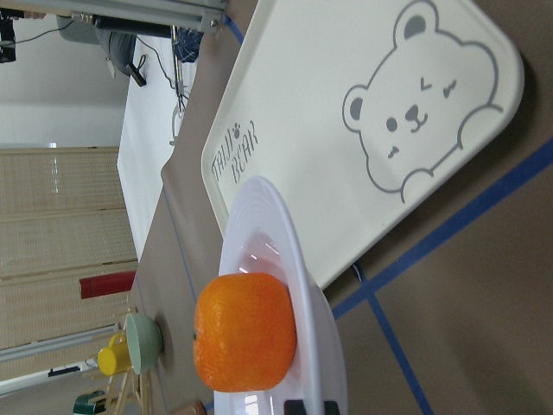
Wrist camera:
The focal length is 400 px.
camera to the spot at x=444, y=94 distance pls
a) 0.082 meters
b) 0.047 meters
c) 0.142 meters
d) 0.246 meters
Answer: d)
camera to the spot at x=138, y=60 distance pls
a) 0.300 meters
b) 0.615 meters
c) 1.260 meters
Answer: c)
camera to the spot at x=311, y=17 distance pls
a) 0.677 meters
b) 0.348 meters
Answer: b)
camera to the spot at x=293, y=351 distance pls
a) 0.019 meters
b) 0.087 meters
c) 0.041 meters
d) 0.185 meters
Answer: d)
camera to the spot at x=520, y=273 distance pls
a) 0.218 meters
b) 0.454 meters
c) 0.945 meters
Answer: a)
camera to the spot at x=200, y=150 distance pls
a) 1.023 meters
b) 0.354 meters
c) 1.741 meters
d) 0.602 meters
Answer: d)
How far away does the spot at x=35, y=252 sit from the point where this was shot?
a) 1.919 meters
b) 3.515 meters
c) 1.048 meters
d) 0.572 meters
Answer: a)
